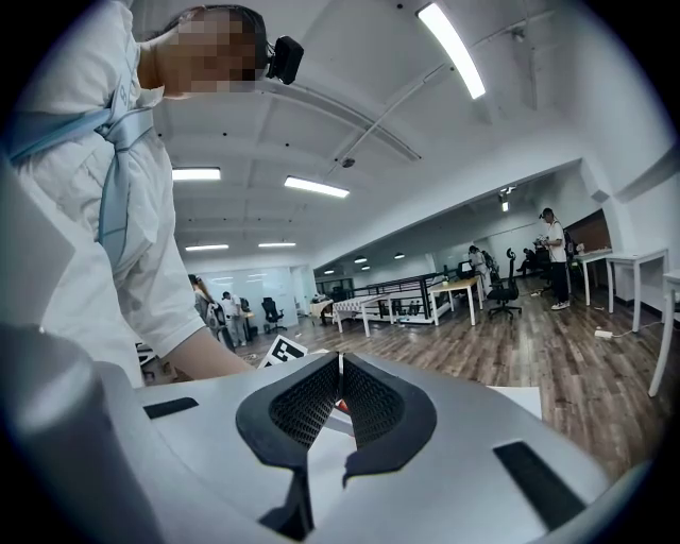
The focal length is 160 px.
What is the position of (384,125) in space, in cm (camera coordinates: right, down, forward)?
(67.4, -227.5, 192.2)

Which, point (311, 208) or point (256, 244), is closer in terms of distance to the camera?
point (311, 208)

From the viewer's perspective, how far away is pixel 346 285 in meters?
5.96

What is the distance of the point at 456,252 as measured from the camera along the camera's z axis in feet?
19.37

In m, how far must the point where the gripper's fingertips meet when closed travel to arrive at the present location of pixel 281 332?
5.35

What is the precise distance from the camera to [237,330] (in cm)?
375.7

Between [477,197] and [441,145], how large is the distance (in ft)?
4.04

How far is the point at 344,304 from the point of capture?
3614 mm

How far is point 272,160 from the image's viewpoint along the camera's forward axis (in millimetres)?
2499

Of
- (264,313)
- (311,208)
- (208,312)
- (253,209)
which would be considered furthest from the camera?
(264,313)

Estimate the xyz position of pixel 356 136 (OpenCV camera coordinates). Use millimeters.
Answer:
(278, -2362, 2280)

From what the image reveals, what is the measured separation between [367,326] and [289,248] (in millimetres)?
4091

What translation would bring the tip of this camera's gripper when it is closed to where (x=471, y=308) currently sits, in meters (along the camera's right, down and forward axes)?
(2.183, 0.536, 2.110)

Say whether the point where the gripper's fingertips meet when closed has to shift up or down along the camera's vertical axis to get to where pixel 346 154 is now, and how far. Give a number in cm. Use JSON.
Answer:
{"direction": "up", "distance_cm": 178.5}

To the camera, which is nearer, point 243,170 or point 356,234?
point 243,170

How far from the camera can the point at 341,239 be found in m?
4.91

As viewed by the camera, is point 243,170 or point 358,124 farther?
point 243,170

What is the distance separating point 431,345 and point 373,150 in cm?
350.1

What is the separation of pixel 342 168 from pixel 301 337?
13.445ft

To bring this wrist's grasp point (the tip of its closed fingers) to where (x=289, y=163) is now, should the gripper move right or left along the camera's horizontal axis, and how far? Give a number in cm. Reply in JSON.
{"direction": "left", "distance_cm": 96.7}

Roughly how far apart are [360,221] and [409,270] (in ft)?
12.11

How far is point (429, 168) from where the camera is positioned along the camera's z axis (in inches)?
100.78

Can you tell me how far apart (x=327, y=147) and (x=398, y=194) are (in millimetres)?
1763

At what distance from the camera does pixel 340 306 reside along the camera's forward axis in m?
3.72

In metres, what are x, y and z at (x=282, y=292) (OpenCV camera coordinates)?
(-2.048, 0.685, 5.450)

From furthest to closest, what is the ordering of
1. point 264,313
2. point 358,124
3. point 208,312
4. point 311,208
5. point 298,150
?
point 264,313 > point 311,208 > point 298,150 > point 358,124 > point 208,312

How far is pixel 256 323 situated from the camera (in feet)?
15.96
